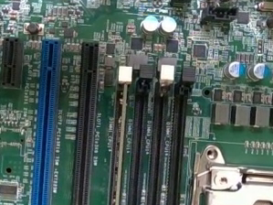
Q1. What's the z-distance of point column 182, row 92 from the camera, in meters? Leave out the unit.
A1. 0.185

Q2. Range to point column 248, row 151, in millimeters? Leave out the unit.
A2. 198

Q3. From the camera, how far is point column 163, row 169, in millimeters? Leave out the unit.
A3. 193

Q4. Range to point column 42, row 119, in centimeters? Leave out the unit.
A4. 18.1

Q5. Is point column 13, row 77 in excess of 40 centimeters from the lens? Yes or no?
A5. No

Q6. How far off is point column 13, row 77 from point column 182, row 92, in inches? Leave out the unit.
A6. 3.4

